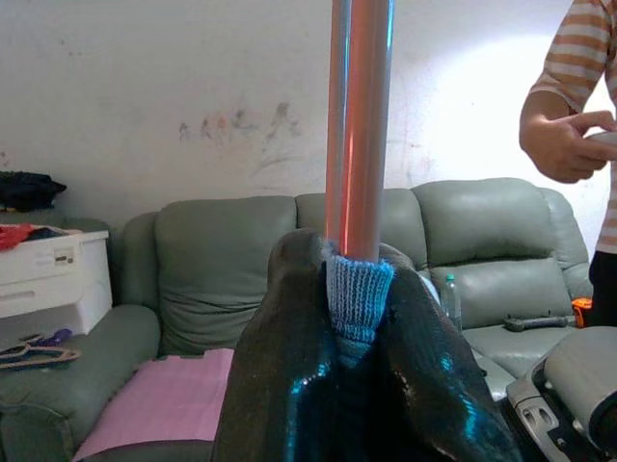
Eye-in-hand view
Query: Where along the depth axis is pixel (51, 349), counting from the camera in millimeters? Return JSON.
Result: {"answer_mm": 968}
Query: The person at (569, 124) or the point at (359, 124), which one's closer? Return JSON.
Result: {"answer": "point at (359, 124)"}
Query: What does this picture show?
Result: A gripper holds a shiny upright pole with a blue knitted cover at its base, in front of a grey-green sofa.
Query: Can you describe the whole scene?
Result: A dark gripper is in the foreground with a shiny pole and a blue knitted piece between its fingers. Behind it is a padded sofa against a pale, marked wall, with a pink cloth or mat on one seat and white drawers on the left. Someone in a striped top stands at the right, holding something in their hands.
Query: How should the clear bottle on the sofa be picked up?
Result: Gently around its middle, keeping it upright
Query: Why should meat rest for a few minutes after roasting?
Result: So it keeps more of its juices
